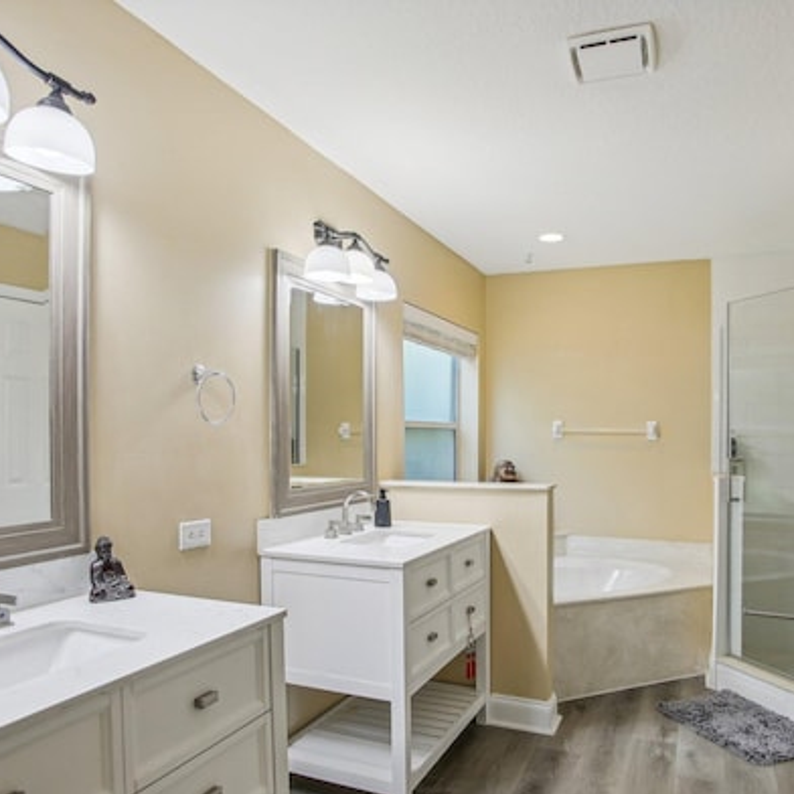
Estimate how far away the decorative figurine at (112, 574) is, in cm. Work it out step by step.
Edges: (106, 536), (106, 601)
True size ≈ 16.3 cm
Size in the image = 601 − 536 = 65 px
Focal length ≈ 640 px
Depth = focal length × true size / size in the image = 640 × 16.3 / 65 = 160.5 cm
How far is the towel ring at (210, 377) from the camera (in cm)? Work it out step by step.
Edges: (203, 364), (213, 425)
True size ≈ 19.4 cm
Size in the image = √((213 − 203)² + (425 − 364)²) = 62 px
Depth = focal length × true size / size in the image = 640 × 19.4 / 62 = 200.3 cm
